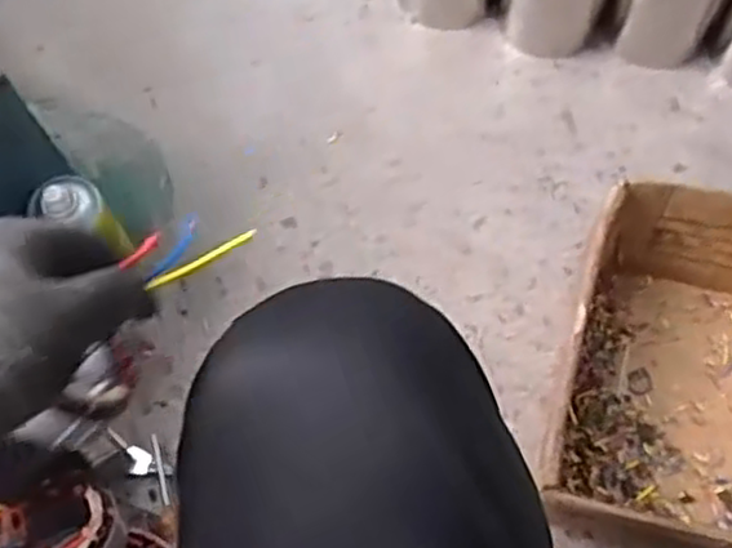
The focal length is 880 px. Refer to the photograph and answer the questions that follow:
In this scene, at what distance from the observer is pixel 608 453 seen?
2.676 feet

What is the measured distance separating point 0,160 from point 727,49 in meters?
0.754

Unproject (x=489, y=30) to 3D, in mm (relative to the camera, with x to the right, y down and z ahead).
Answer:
(141, -275, 1011)

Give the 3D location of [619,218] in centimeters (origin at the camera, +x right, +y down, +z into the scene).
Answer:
(23.5, -5.1, 81.5)

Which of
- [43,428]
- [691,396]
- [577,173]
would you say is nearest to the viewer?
[43,428]

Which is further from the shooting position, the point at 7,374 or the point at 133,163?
the point at 133,163

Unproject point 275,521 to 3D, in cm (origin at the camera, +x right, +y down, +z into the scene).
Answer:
(-3.8, 10.4, 36.7)

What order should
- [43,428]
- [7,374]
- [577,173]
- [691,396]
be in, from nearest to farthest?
[7,374] → [43,428] → [691,396] → [577,173]

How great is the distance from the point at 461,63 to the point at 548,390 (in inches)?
15.21

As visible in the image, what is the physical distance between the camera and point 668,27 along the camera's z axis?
0.963 m

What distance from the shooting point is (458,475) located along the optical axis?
36.8 cm

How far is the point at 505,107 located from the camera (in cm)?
100.2

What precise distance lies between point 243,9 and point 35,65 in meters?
0.244

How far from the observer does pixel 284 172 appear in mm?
958

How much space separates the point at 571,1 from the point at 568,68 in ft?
0.300

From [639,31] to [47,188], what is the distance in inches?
25.29

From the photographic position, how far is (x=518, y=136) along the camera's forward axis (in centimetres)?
98.6

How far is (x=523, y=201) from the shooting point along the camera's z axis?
949mm

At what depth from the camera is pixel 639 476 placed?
2.656 feet

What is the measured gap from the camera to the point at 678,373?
86.1 centimetres

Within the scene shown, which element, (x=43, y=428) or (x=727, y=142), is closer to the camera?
(x=43, y=428)

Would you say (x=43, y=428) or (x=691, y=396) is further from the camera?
(x=691, y=396)

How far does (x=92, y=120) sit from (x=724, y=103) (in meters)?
0.705
